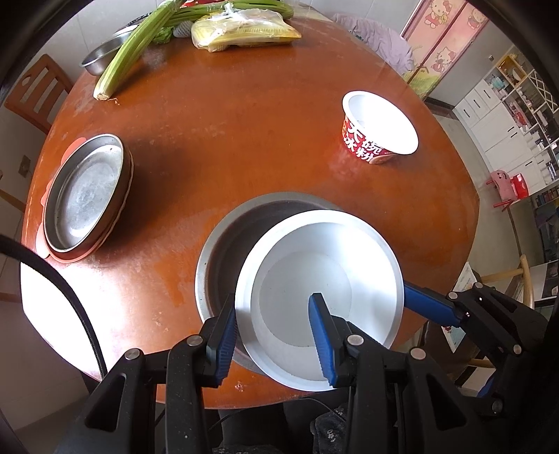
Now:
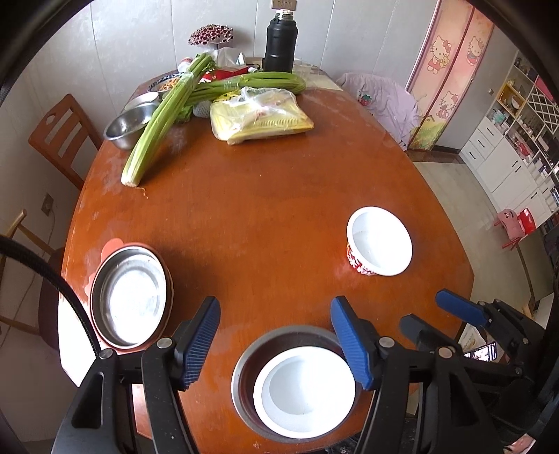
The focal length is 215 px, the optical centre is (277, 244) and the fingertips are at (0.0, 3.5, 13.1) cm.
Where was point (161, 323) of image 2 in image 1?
[113, 208]
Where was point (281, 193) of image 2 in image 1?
[265, 84]
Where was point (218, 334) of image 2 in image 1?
[185, 223]
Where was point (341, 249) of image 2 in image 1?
[335, 134]
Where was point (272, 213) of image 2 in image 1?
[255, 99]
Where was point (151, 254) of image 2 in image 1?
[114, 140]
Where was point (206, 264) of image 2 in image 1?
[176, 148]
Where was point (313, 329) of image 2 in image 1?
[306, 197]
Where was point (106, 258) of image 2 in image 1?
[66, 159]
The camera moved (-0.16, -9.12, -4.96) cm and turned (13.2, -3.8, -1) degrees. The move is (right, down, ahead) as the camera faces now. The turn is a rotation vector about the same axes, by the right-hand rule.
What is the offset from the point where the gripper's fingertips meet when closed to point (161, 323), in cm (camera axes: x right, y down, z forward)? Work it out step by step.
In image 1: (113, 208)
Lens distortion: too large to triangulate
Depth ≈ 21.1 cm
Right of the camera ≈ -13.4 cm
Down from the camera ≈ 9.3 cm
Offset = (right, down, depth) - fingertips = (-13.4, 9.3, 21.1) - (0.0, 3.5, 13.1) = (-13.4, 5.8, 8.0) cm
Is that point where the fingertips would close? no
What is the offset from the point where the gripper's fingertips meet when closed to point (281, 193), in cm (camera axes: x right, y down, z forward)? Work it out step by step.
In image 1: (265, 84)
Lens distortion: too large to triangulate
Depth ≈ 36.2 cm
Right of the camera = (x - centre x) * depth / focal length = (281 - 277) * 36.2 / 215 = 0.7 cm
Down from the camera = (y - centre y) * depth / focal length = (193 - 244) * 36.2 / 215 = -8.6 cm
Offset = (right, down, depth) - fingertips = (0.7, -8.6, 36.2) - (0.0, 3.5, 13.1) = (0.7, -12.1, 23.1) cm
Is that point where the fingertips would close? no
